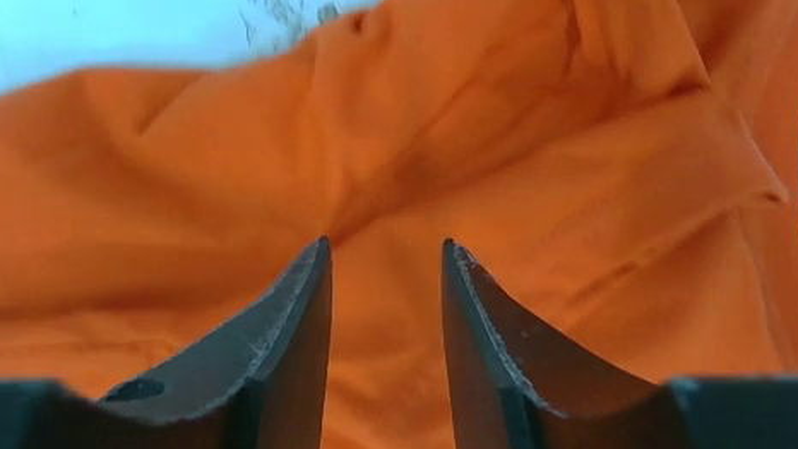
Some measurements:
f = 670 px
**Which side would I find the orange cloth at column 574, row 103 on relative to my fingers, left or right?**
right

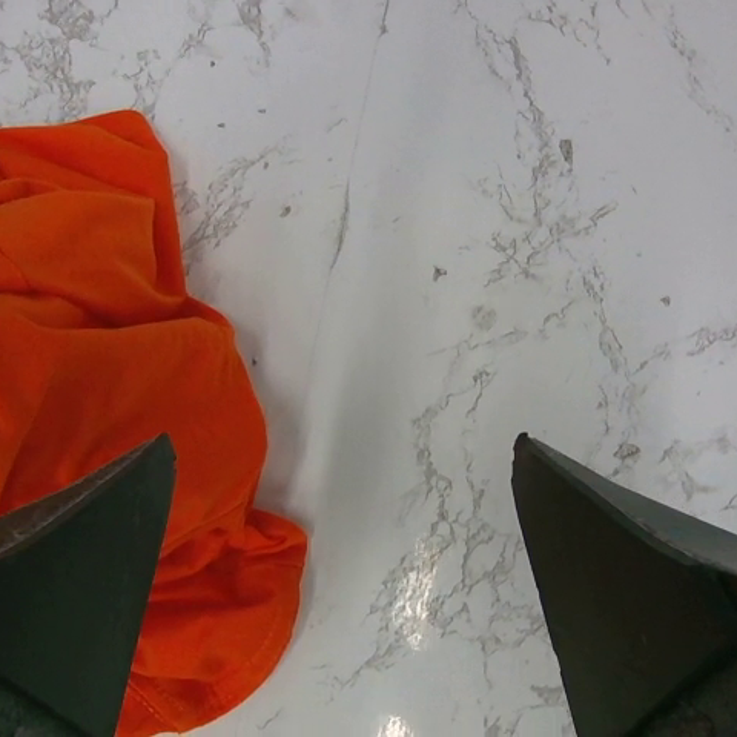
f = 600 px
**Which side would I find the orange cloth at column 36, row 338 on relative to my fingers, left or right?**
left

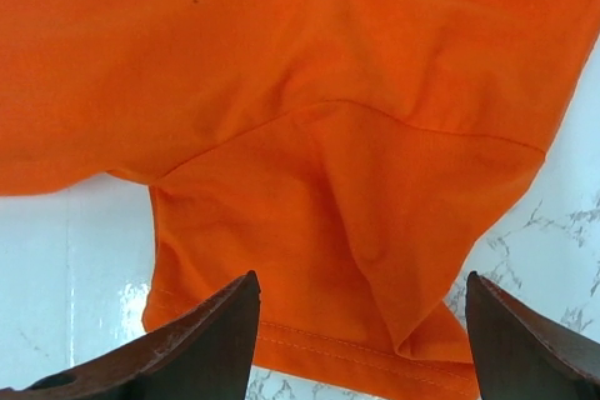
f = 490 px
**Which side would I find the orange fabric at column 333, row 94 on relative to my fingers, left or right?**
left

